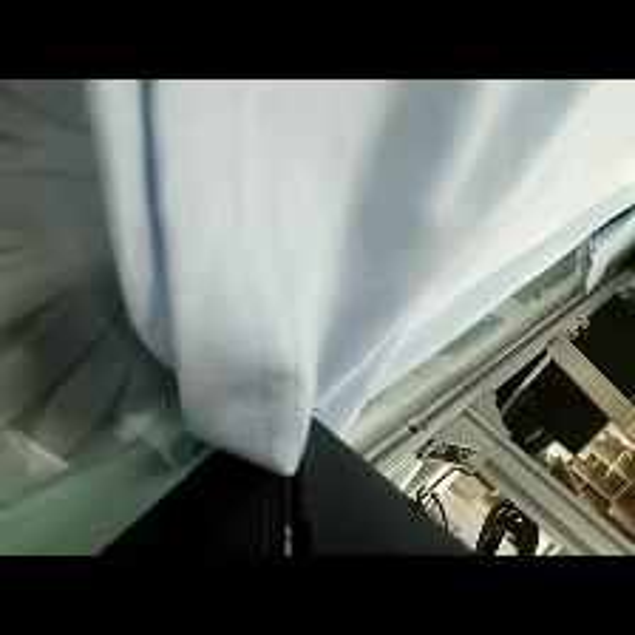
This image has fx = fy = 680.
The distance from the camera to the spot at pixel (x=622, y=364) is 55.0 cm.
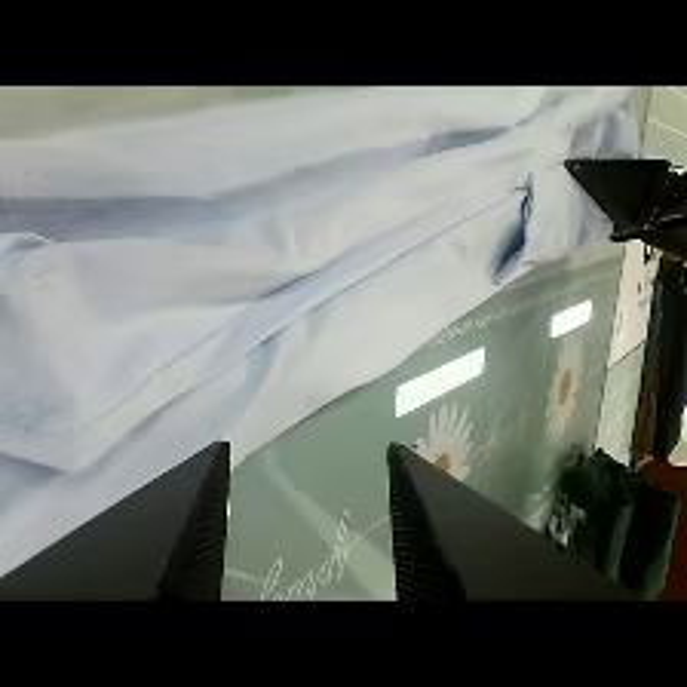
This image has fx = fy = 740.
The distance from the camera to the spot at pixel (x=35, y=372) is 24.4 cm.
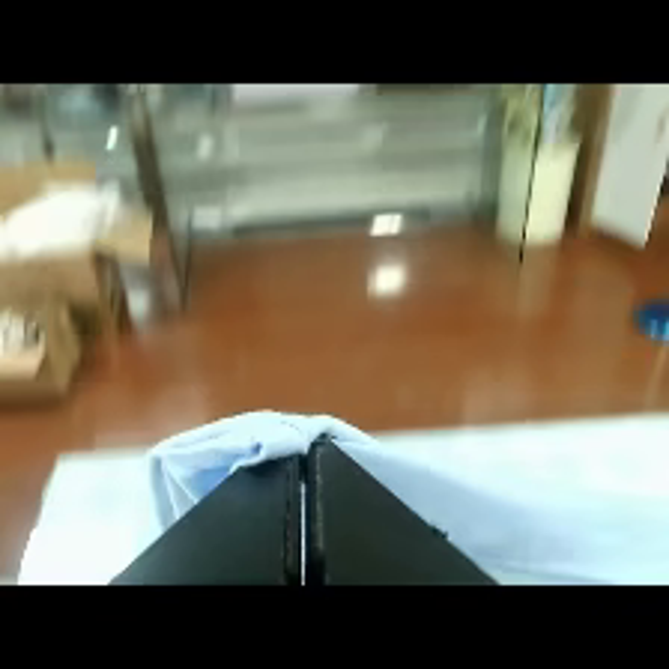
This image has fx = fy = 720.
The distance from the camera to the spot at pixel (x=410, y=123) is 160.3 cm.
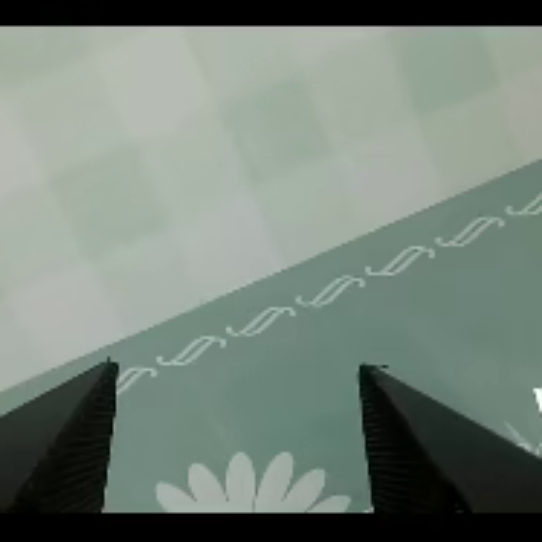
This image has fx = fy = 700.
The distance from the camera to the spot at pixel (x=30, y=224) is 29.4 cm.
